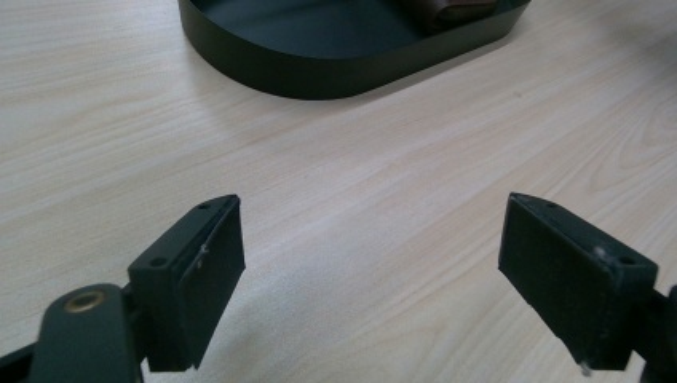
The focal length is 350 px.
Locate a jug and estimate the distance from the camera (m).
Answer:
I can't answer that: there isn't a jug in the photo.
